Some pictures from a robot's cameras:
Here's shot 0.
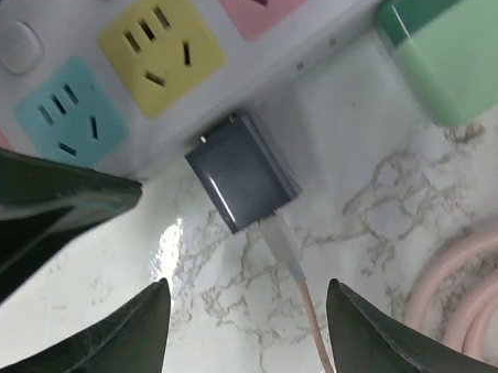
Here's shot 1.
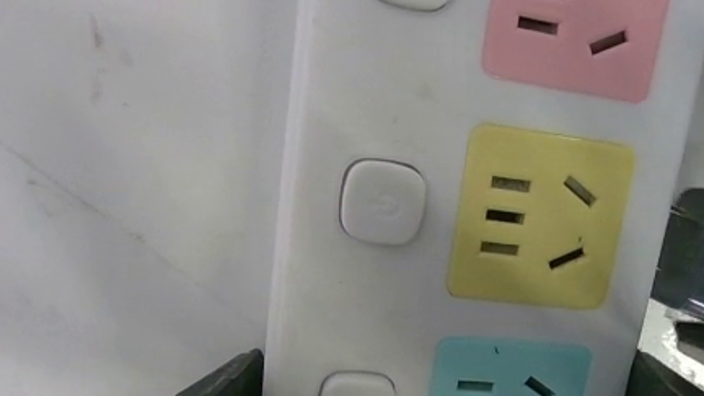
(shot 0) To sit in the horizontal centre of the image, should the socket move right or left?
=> Right.
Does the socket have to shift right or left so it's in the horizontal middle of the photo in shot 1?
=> Left.
